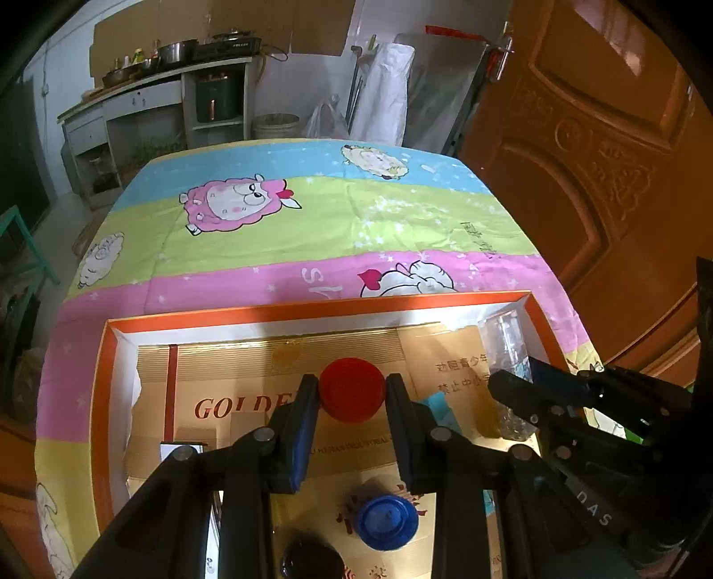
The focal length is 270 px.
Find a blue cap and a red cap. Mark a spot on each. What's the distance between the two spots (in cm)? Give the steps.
Blue cap: at (387, 521), depth ≈ 10.5 cm
Red cap: at (352, 386), depth ≈ 11.7 cm
Difference across the image ≈ 7.2 cm
Depth difference = 11.7 - 10.5 = 1.2 cm
Distance = √(difference across the image² + depth difference²) = √(7.2² + 1.2²) = 7.3 cm
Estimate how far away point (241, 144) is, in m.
0.324
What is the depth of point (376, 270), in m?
0.212
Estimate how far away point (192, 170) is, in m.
0.272
